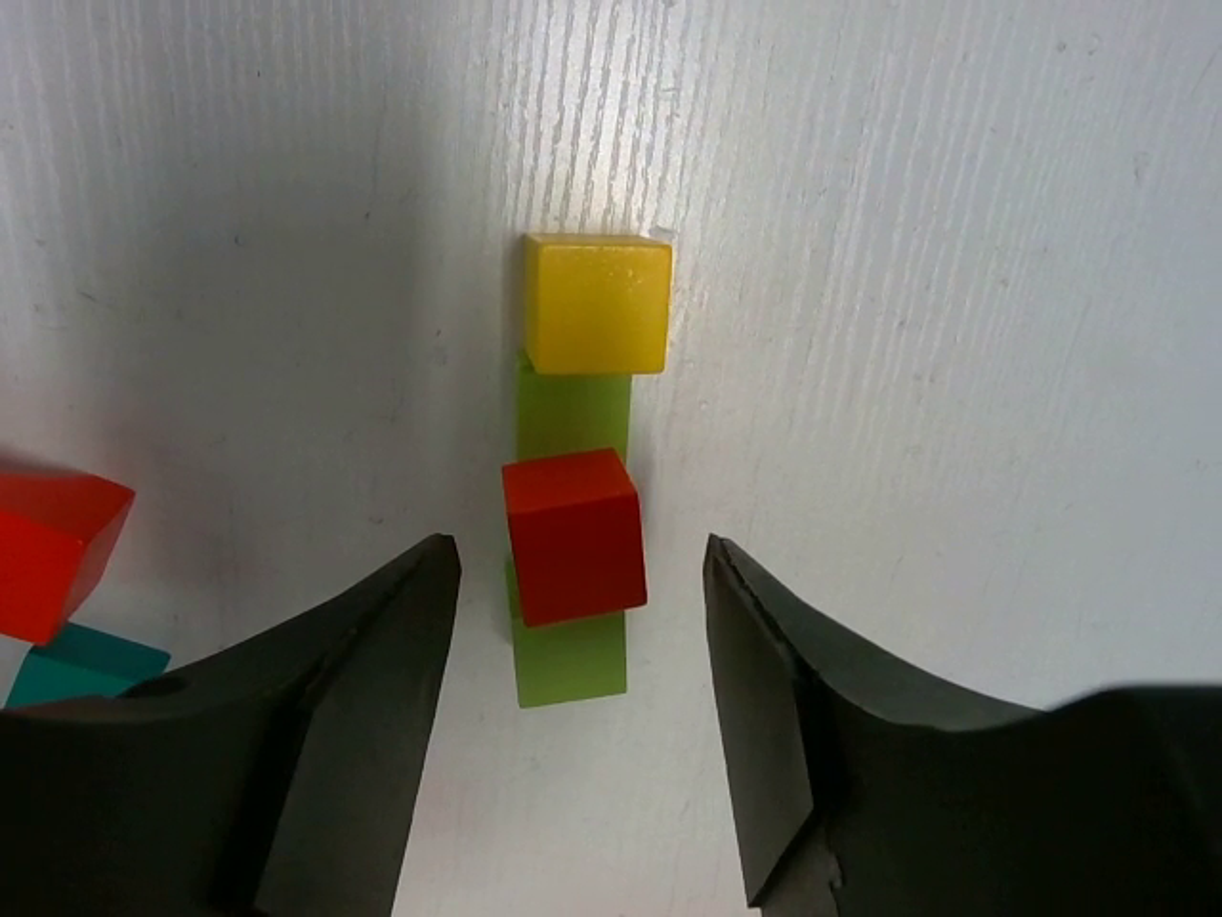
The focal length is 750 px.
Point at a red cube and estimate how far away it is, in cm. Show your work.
Pixel: (569, 505)
Edge pixels: (564, 454), (589, 615)
Span in pixels = sqrt((589 - 564)**2 + (615 - 454)**2) = 163 px
Real span ~ 3.3 cm
Depth = focal length * real span / span in pixels = 750 * 3.3 / 163 = 15.2 cm
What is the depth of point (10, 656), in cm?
16.6
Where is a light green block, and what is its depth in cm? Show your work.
Pixel: (575, 660)
Edge pixels: (511, 635), (624, 624)
Span in pixels = sqrt((624 - 511)**2 + (635 - 624)**2) = 114 px
Real span ~ 2.5 cm
Depth = focal length * real span / span in pixels = 750 * 2.5 / 114 = 16.4 cm
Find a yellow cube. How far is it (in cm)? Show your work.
Pixel: (596, 287)
Edge pixels: (598, 235), (598, 373)
Span in pixels = 373 - 235 = 138 px
Real span ~ 2.5 cm
Depth = focal length * real span / span in pixels = 750 * 2.5 / 138 = 13.6 cm
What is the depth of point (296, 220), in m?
0.146
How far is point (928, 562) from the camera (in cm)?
20.6
